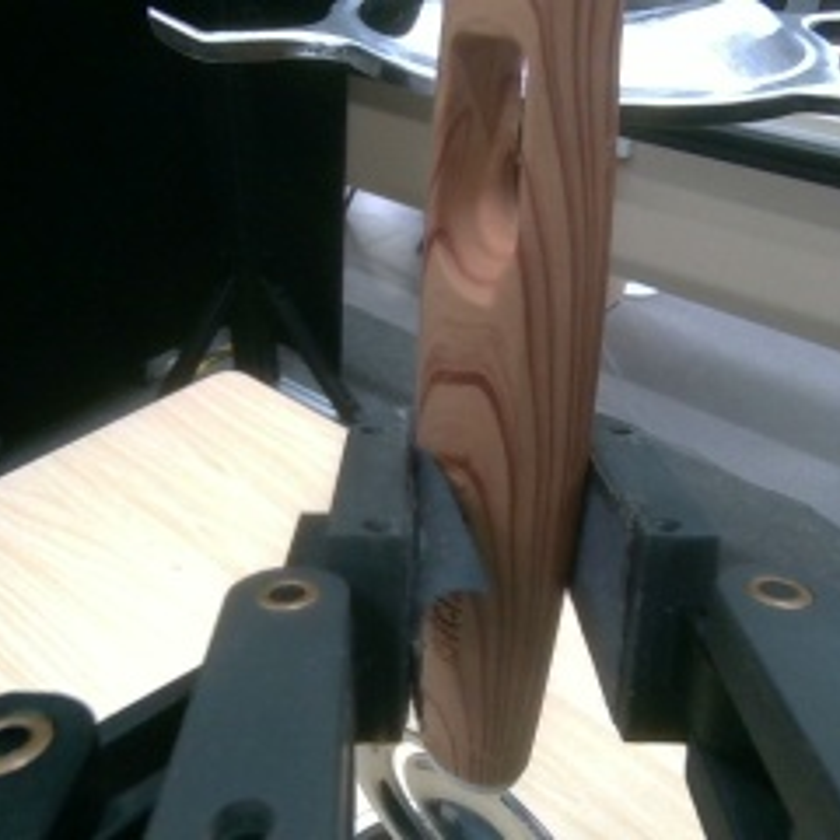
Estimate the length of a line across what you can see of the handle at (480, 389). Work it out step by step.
Actual size ≈ 2.0 cm
Edge pixels: (417, 385), (592, 398)
Size in the image = sqrt((592 - 417)^2 + (398 - 385)^2) = 175 px
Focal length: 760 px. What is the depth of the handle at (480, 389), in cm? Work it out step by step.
Distance from the camera = focal length * actual size / size in the image = 760 * 2.0 / 175 = 8.7 cm
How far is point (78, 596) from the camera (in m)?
0.505
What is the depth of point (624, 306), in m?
2.717
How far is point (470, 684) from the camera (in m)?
0.099
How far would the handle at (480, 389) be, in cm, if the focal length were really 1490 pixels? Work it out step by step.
Distance from the camera = focal length * actual size / size in the image = 1490 * 2.0 / 175 = 17.0 cm
